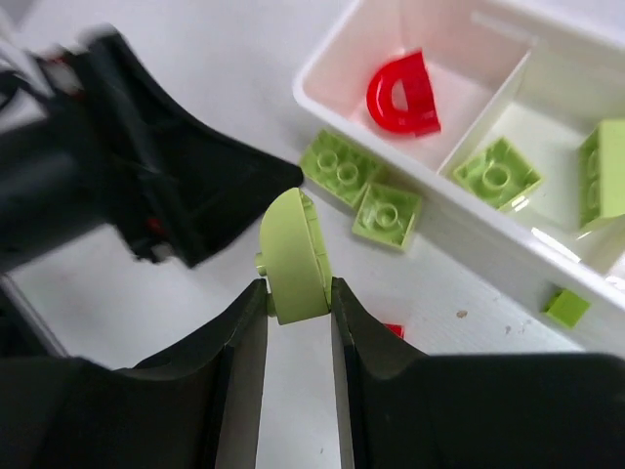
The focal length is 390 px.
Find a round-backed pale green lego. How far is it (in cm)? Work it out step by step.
Pixel: (294, 263)
Opposite edges: (276, 200), (306, 318)
Apparent size = sqrt((306 - 276)**2 + (318 - 200)**2) = 122 px
Actual size ~ 4.3 cm
Distance = focal length * actual size / apparent size = 390 * 4.3 / 122 = 13.7 cm
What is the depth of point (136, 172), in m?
0.16
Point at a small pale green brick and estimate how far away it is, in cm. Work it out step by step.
Pixel: (389, 212)
Opposite edges: (378, 242), (396, 188)
Apparent size = sqrt((396 - 378)**2 + (242 - 188)**2) = 57 px
Actual size ~ 3.3 cm
Distance = focal length * actual size / apparent size = 390 * 3.3 / 57 = 22.6 cm
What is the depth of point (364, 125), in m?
0.26
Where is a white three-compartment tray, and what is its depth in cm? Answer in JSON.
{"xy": [528, 80], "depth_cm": 21.0}
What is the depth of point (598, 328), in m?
0.20
